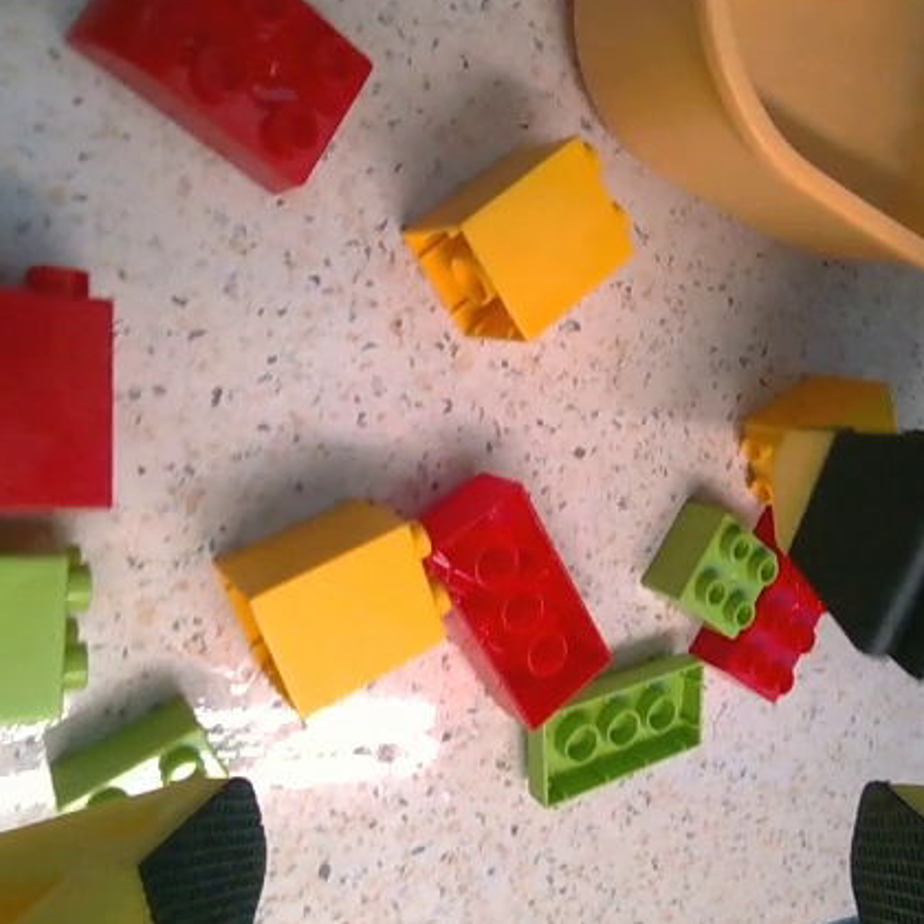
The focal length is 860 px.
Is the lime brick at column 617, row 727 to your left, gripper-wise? No
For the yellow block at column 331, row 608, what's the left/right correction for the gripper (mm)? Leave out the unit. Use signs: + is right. -49
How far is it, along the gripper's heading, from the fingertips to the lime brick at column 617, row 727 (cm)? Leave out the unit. 14.7
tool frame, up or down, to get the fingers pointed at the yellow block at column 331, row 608 down
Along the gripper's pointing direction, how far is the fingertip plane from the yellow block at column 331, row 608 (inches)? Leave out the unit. 3.5
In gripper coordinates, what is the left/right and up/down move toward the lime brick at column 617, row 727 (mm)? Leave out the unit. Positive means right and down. (19, 114)
